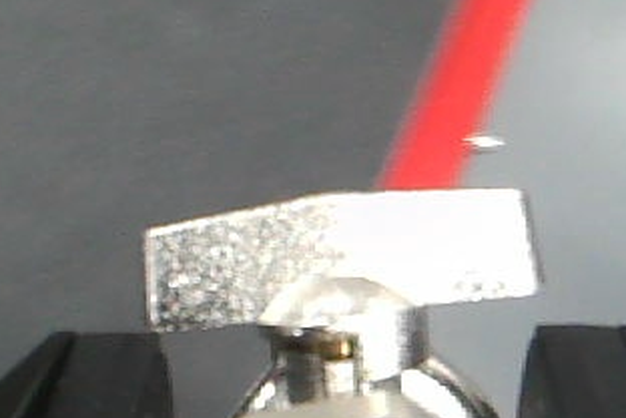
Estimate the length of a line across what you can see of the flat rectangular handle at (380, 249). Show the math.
Physical size ~ 5.7 cm
Edge pixels: (145, 272), (531, 235)
Size in the image = sqrt((531 - 145)**2 + (272 - 235)**2) = 388 px
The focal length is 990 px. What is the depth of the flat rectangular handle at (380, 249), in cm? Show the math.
Distance = focal length * physical size / size in the image = 990 * 5.7 / 388 = 14.5 cm
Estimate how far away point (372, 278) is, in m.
0.134
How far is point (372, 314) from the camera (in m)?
0.122
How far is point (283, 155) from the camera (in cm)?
49.8
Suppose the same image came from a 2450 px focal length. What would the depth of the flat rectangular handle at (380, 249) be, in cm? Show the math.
Distance = focal length * physical size / size in the image = 2450 * 5.7 / 388 = 36.0 cm
